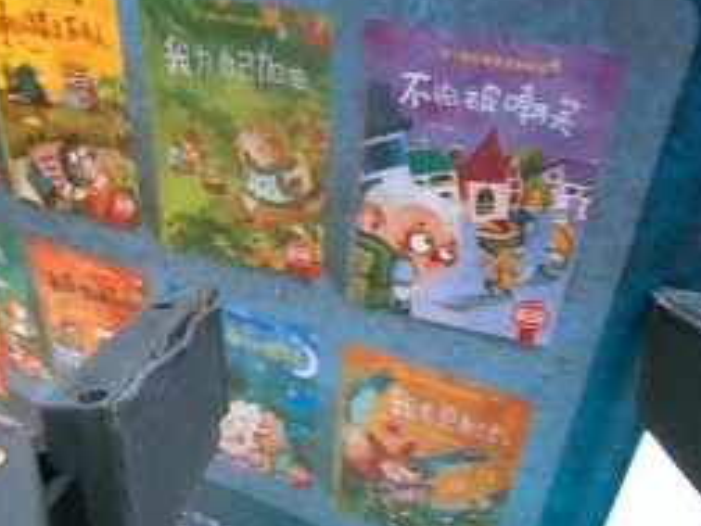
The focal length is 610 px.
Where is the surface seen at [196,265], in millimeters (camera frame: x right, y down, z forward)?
(-37, 1, 148)

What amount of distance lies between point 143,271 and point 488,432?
0.093 metres

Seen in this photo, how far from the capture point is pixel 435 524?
0.144 metres

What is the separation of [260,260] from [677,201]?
86mm

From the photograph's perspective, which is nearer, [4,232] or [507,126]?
[507,126]

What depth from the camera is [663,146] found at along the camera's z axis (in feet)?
0.321

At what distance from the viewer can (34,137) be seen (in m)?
0.155

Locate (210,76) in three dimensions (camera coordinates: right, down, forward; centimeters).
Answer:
(-2.9, -3.9, 12.8)

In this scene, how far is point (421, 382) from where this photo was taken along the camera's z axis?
13.3 cm

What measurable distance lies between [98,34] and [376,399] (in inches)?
4.01

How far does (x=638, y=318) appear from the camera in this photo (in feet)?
0.326

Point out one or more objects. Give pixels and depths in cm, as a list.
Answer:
- back cover (315, 207): 12.9 cm

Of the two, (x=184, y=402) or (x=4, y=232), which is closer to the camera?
(x=184, y=402)

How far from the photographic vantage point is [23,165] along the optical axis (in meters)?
0.160

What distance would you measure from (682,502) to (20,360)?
15.25 inches

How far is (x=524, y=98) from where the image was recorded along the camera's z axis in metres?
0.104

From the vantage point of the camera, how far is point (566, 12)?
97mm

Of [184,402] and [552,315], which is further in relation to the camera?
[552,315]
